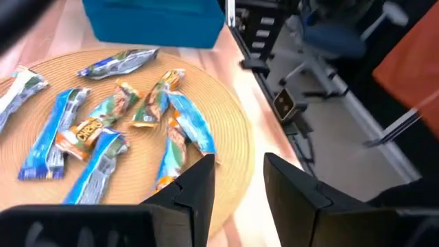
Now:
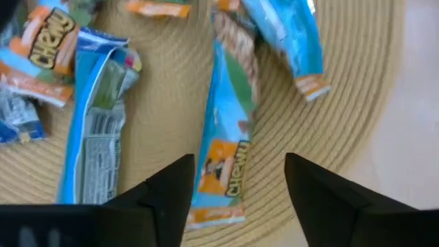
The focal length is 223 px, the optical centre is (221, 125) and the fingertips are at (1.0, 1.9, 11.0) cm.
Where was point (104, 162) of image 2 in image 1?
[98, 186]
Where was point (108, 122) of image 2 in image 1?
[106, 167]
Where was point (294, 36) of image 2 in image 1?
[201, 137]
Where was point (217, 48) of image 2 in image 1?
[167, 139]
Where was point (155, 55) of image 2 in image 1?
[136, 144]
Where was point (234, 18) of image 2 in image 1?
[176, 129]
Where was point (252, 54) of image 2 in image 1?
[183, 143]
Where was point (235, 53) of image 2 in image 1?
[176, 141]
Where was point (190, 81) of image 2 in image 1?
[151, 157]
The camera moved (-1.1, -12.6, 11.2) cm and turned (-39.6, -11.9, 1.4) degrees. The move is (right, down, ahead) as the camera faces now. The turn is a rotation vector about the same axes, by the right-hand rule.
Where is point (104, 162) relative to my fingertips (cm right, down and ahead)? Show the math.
Same point in image 1: (98, 186)
Lens distortion: small
Corrected for the turn = (98, 186) rotated by (39.6, 11.9, -1.4) degrees = (149, 28)
Shift in y = 28 - 162 = -134 px
Pixels from centre = 28 - 125 = -97 px
Depth = (focal length × move down - pixels from centre × move ahead) / shift = (223 × (-12.6) - (-97) × 11.2) / (-134) = (-2809.8 - (-1086.4)) / (-134) = -1723.4 / (-134) = 12.9 cm
Right of the camera = (x - centre x) × depth / focal length = (104 - 221) × 12.9 / 223 = -6.8 cm
Down from the camera = (y - centre y) × depth / focal length = (162 - 125) × 12.9 / 223 = 2.1 cm
From the fingertips = (right, down, depth) - fingertips = (-6.8, 2.1, 12.9) - (1.0, 1.9, 11.0) = (-7.8, 0.2, 1.9) cm
Between the fingers? no
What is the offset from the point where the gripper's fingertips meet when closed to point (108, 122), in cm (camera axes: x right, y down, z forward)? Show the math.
Same point in image 1: (106, 167)
Lens distortion: small
Corrected for the turn = (106, 167) rotated by (39.6, 11.9, -1.4) degrees = (151, 7)
Shift in y = 7 - 122 = -115 px
Pixels from centre = 7 - 125 = -118 px
Depth = (focal length × move down - pixels from centre × move ahead) / shift = (223 × (-12.6) - (-118) × 11.2) / (-115) = (-2809.8 - (-1321.6)) / (-115) = -1488.2 / (-115) = 12.9 cm
Right of the camera = (x - centre x) × depth / focal length = (108 - 221) × 12.9 / 223 = -6.5 cm
Down from the camera = (y - centre y) × depth / focal length = (122 - 125) × 12.9 / 223 = -0.2 cm
From the fingertips = (right, down, depth) - fingertips = (-6.5, -0.2, 12.9) - (1.0, 1.9, 11.0) = (-7.5, -2.1, 1.9) cm
Between the fingers? no
